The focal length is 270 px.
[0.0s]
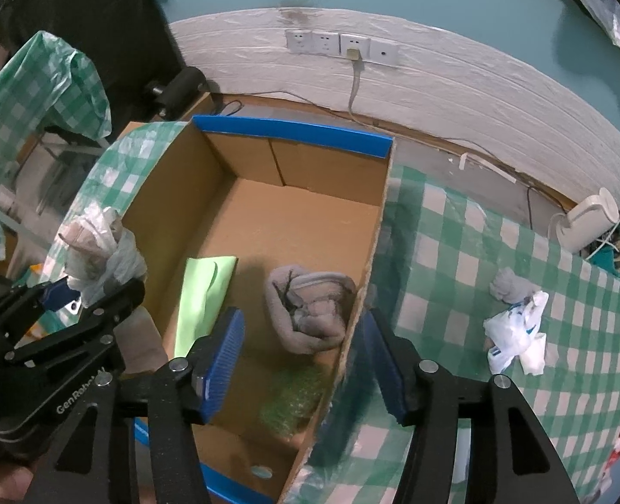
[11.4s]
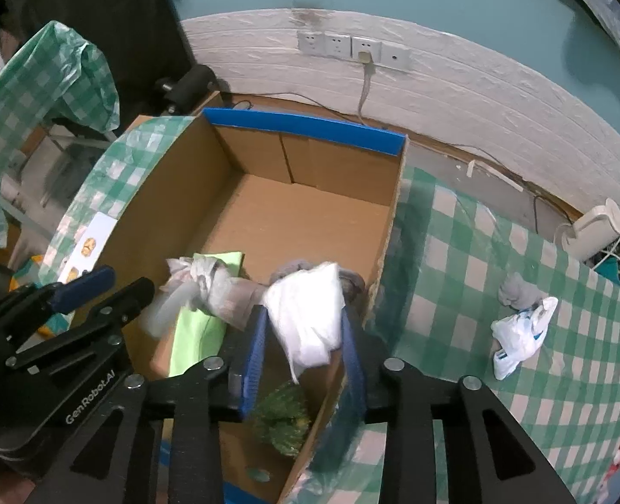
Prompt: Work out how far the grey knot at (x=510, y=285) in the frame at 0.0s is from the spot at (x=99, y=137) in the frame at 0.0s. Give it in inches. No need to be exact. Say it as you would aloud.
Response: thirty-five inches

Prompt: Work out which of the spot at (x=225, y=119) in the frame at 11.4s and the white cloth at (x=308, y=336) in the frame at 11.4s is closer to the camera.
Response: the white cloth at (x=308, y=336) in the frame at 11.4s

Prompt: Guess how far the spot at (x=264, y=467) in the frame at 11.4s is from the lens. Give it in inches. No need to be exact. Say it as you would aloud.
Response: seven inches

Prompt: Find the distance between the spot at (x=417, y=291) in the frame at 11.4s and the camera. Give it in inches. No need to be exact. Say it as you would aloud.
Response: ten inches

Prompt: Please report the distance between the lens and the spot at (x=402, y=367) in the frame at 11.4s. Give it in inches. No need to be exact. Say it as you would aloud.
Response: three inches

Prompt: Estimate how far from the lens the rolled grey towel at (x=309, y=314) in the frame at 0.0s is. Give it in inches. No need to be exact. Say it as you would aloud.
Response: seven inches

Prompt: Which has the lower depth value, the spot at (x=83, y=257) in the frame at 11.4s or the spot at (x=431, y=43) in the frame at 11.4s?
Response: the spot at (x=83, y=257) in the frame at 11.4s

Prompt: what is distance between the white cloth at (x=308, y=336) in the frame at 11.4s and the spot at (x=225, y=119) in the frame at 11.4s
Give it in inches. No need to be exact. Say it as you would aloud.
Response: ten inches

